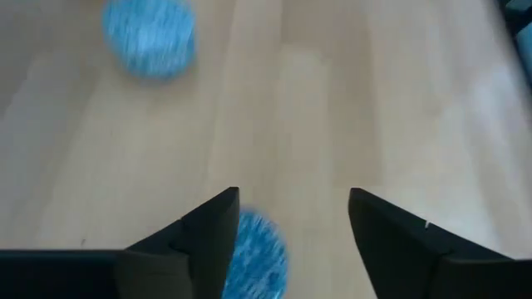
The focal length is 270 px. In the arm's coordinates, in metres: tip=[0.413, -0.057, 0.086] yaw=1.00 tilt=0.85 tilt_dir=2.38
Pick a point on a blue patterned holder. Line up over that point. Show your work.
Blue patterned holder: pixel (148, 25)
Spot straight below the gripper: (266, 227)
Offset right in the image ~ -0.088 m
Offset up in the image ~ 0.132 m
Image right, in the arm's axes = (cos(yaw), sin(yaw)) = (cos(1.00), sin(1.00)) = (0.540, 0.841)
Image up, in the arm's axes = (-sin(yaw), cos(yaw)) = (-0.841, 0.540)
Move = offset right * image right + offset up * image up = -0.088 * (0.540, 0.841) + 0.132 * (-0.841, 0.540) = (-0.159, -0.003) m
Goal = tip + move = (0.413, -0.057) + (-0.159, -0.003) = (0.254, -0.060) m
Distance to move = sqrt((-0.159)**2 + (-0.003)**2) = 0.159 m
Lined up to begin with (within 0.02 m)? 0.159 >= 0.02, so no
